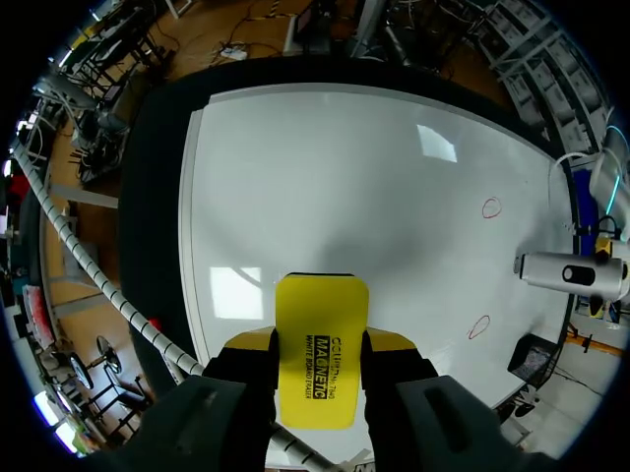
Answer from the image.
<question>Estimate the camera's range to the surface at (315, 337).
A. 0.058 m B. 0.035 m C. 0.097 m</question>
<answer>C.</answer>
<question>Can you see whether the yellow eraser @ (317, 350) or the board @ (325, 177) is farther from the camera?
A. the board B. the yellow eraser</question>
<answer>A.</answer>
<question>how far between the yellow eraser @ (317, 350) and the surface at (220, 317)
A. 0.140 m B. 0.085 m</question>
<answer>A.</answer>
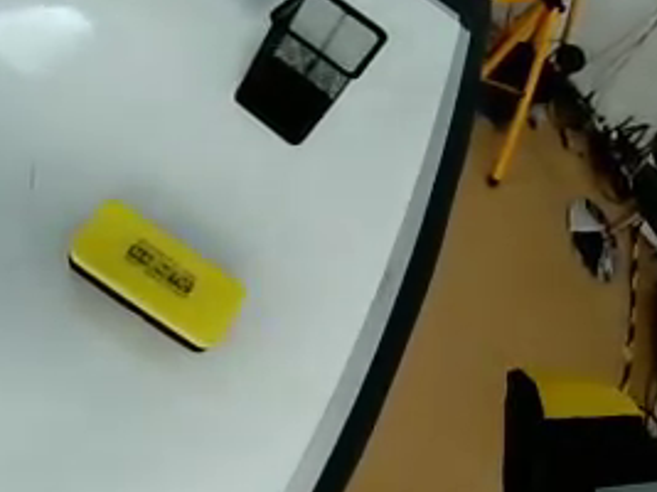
<question>Estimate the camera's range to the surface at (301, 158).
A. 0.428 m B. 0.290 m C. 0.196 m D. 0.133 m</question>
<answer>A.</answer>
<question>Can you see whether the surface at (129, 82) or the eraser @ (156, 269) is farther from the camera?
A. the eraser @ (156, 269) B. the surface at (129, 82)</question>
<answer>B.</answer>
<question>how far between the surface at (547, 143) and the eraser @ (156, 269)
A. 2.196 m B. 4.556 m C. 1.058 m</question>
<answer>A.</answer>
